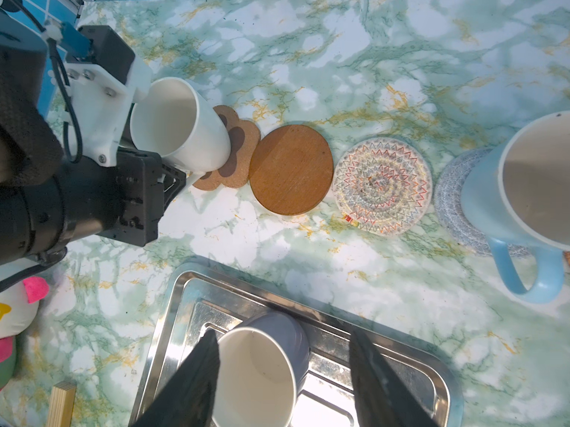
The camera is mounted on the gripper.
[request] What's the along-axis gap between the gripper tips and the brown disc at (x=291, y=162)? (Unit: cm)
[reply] The brown disc at (x=291, y=162): 24.2 cm.
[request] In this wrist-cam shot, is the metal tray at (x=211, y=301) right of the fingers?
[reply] no
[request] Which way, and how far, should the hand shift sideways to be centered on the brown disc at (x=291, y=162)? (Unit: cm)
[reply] Maybe 1.7 cm to the right.
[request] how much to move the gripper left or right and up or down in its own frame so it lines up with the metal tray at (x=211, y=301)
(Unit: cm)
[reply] It's 8.6 cm to the left and 16.8 cm down.
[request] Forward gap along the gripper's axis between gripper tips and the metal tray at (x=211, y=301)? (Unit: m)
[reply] I'd say 0.175 m.
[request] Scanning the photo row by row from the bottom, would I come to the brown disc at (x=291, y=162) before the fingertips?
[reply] No.
